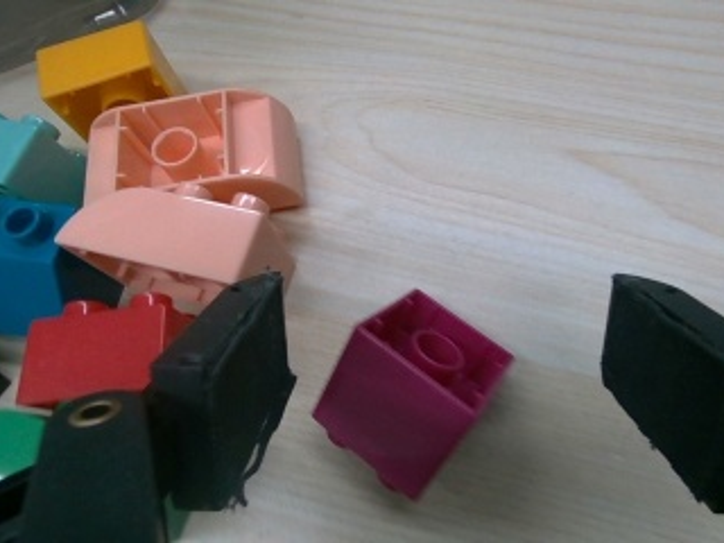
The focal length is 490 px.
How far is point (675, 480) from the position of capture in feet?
0.375

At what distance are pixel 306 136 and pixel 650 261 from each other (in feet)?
0.375

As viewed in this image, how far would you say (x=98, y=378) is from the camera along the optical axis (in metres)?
0.110

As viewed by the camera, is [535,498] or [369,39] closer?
[535,498]

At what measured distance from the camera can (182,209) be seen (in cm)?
12.1

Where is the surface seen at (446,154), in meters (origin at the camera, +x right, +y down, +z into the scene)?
(0.028, -0.038, 0.157)

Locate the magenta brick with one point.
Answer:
(410, 388)

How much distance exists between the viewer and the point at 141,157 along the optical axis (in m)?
0.150

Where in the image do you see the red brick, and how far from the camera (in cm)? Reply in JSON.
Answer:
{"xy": [93, 345], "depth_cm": 11.3}

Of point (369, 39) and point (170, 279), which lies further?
point (369, 39)

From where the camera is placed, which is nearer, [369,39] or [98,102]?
[98,102]

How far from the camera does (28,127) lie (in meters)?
0.139

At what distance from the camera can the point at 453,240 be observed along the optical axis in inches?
5.73

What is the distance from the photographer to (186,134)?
145 mm

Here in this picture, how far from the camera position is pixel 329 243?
0.493 feet

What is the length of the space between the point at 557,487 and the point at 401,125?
0.117 meters

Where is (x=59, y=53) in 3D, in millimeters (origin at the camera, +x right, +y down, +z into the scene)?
(-87, -63, 148)

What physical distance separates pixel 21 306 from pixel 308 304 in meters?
0.072

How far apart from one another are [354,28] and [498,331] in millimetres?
125
